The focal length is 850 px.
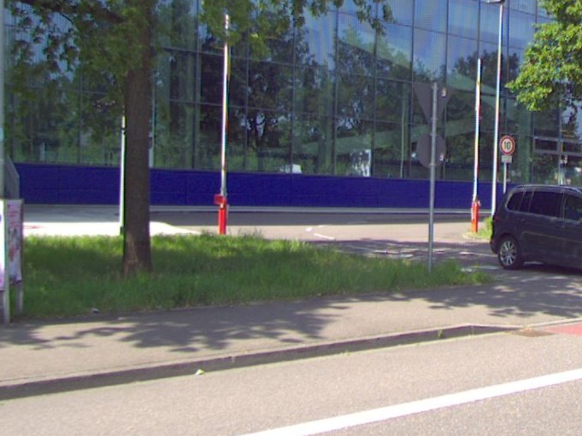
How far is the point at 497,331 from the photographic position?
9.74m

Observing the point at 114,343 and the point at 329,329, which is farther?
the point at 329,329

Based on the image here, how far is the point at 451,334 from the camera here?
31.0 ft

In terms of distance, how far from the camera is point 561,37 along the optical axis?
24.8 metres

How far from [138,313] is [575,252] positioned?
28.4 feet

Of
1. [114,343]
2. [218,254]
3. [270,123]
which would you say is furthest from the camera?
[270,123]

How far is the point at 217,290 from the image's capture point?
11069 mm

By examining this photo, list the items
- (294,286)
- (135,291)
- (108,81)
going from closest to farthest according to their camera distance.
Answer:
(135,291)
(294,286)
(108,81)

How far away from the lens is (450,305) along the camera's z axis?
1111cm

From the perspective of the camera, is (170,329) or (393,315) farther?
(393,315)

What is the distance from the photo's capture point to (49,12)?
14.9 metres

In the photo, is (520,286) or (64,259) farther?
(64,259)

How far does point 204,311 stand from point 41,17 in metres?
7.54

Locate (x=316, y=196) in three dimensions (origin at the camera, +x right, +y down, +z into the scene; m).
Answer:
(1.37, -1.02, 42.61)

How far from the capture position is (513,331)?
31.7 ft

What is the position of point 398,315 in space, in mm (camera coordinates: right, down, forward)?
(1305, 1122, 10104)

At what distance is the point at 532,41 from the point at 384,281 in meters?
17.9

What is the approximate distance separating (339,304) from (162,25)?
547 cm

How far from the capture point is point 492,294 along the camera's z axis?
1235cm

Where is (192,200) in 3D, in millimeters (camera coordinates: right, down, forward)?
(-4327, -786, 38615)

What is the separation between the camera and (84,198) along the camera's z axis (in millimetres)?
35700

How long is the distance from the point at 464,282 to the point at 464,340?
440 cm

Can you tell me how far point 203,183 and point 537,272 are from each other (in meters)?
25.0
